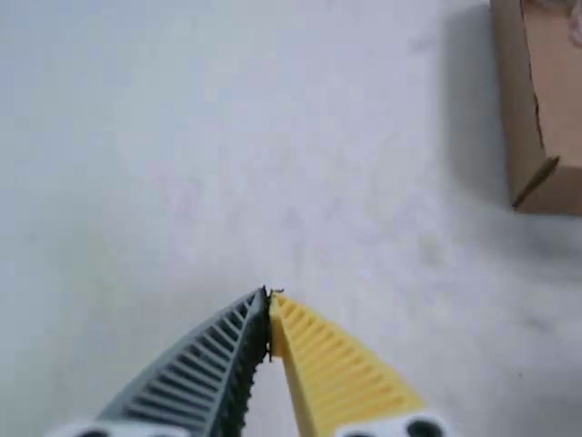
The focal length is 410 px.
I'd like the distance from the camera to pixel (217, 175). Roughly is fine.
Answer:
The depth is 22 centimeters.
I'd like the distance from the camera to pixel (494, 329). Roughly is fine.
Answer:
The depth is 17 centimeters.
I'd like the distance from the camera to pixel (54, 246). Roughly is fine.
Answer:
The depth is 20 centimeters.
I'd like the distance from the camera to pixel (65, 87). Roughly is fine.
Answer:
The depth is 27 centimeters.
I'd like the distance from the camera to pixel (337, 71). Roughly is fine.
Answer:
The depth is 25 centimeters.
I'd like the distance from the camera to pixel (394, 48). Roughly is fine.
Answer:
The depth is 26 centimeters.
